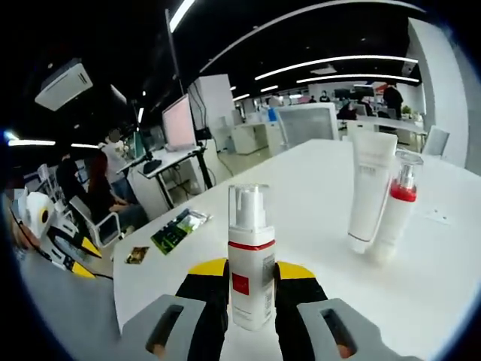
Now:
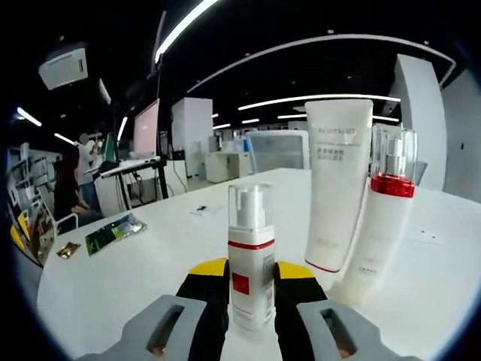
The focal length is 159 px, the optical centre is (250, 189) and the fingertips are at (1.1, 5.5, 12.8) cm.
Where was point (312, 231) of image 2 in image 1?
[353, 214]
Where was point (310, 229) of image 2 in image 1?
[352, 212]
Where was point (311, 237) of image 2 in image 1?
[353, 217]
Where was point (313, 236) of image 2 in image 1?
[354, 218]
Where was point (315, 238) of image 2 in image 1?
[355, 220]
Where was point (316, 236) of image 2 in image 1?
[356, 218]
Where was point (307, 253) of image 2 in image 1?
[350, 228]
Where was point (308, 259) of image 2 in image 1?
[351, 231]
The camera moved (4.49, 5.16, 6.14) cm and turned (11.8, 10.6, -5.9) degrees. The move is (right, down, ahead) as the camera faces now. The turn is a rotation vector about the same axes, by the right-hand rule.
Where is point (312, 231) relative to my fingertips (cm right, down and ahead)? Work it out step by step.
Same point in image 1: (353, 214)
Lens distortion: too large to triangulate
Depth by eye ≈ 13.6 cm
Right of the camera ≈ 5.7 cm
Down from the camera ≈ 3.9 cm
From the fingertips = (right, down, depth) - fingertips = (5.7, 3.9, 13.6) - (1.1, 5.5, 12.8) = (4.6, -1.6, 0.8) cm
Between the fingers? maybe
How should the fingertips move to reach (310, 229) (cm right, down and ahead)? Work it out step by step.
Same point in image 1: (352, 212)
Lens distortion: too large to triangulate
Depth by eye ≈ 13.9 cm
Right of the camera ≈ 5.6 cm
Down from the camera ≈ 3.7 cm
From the fingertips = (right, down, depth) - fingertips = (5.6, 3.7, 13.9) - (1.1, 5.5, 12.8) = (4.5, -1.8, 1.1) cm
Between the fingers? maybe
